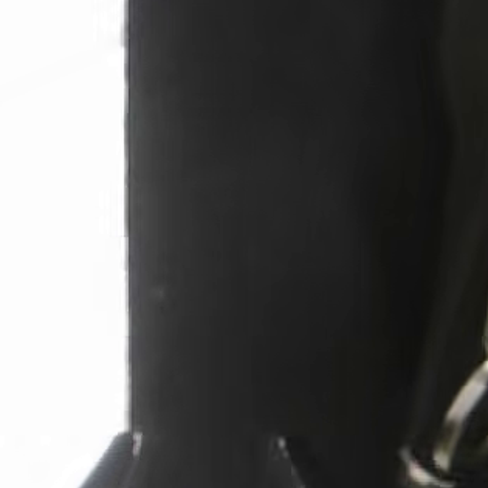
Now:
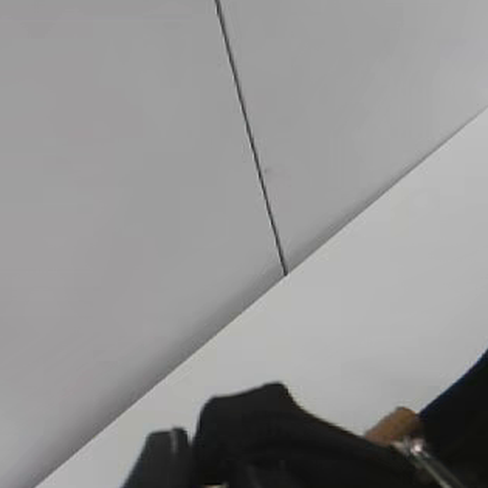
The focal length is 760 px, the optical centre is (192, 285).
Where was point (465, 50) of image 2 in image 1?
out of view
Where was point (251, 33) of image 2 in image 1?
out of view
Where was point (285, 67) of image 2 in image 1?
out of view
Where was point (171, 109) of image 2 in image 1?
out of view
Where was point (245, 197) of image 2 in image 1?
out of view
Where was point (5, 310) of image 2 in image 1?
out of view
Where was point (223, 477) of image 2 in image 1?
on the gripper
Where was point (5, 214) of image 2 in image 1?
out of view
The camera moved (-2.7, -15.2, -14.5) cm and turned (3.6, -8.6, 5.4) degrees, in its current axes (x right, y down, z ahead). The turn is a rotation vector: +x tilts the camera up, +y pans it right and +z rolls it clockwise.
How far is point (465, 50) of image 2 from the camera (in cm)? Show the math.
In image 1: out of view, so can't triangulate
Depth ≈ 77.1 cm
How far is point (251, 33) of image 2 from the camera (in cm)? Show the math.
In image 1: out of view, so can't triangulate
Depth ≈ 58.4 cm
